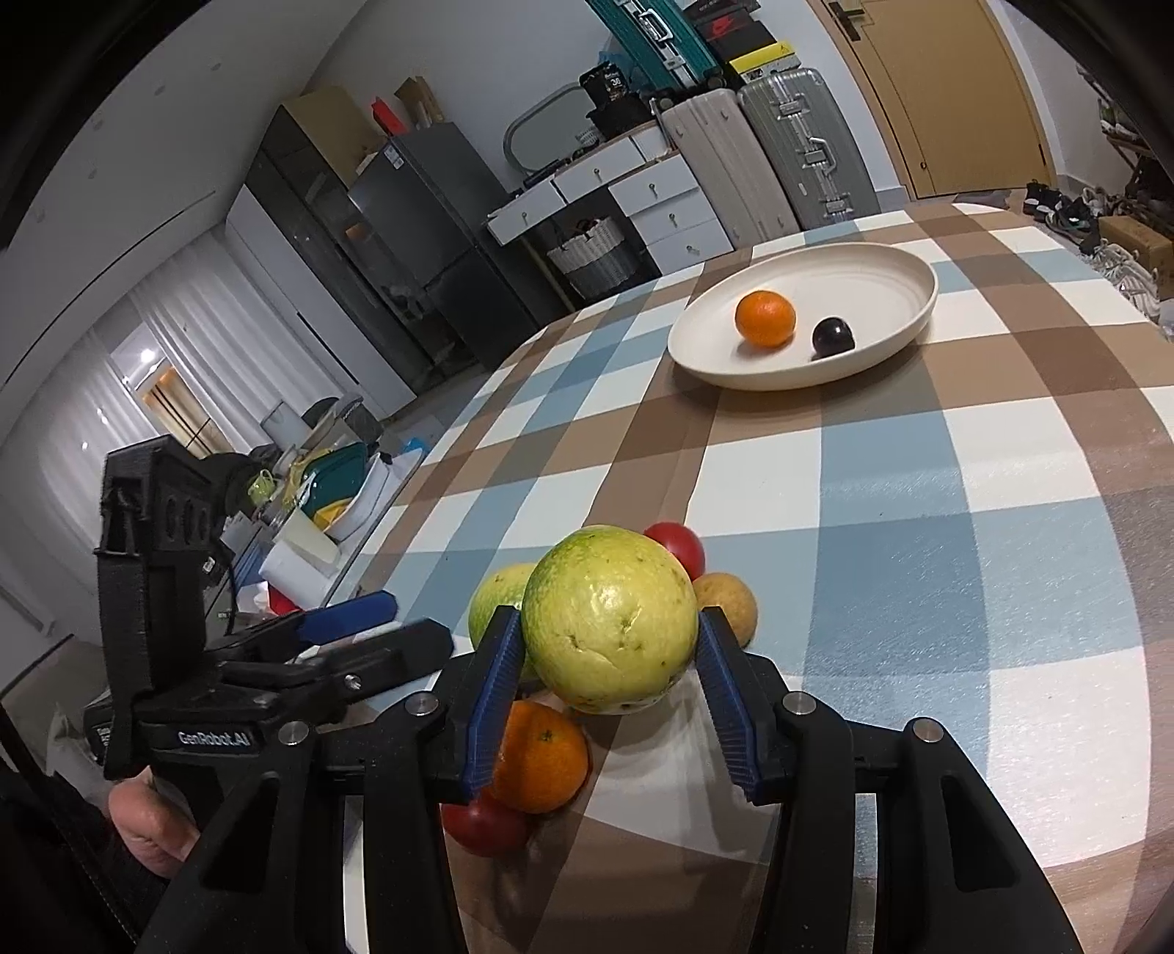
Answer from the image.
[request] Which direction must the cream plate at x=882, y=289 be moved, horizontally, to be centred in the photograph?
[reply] left
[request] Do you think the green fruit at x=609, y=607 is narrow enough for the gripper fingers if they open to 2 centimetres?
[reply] nope
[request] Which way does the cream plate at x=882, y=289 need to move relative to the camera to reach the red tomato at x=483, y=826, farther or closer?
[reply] closer
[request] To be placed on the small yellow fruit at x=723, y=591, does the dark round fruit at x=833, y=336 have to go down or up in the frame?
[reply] down
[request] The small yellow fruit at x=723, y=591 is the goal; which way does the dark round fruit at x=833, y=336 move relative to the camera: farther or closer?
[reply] closer
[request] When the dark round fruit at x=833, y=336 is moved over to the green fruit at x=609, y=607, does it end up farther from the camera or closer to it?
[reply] closer
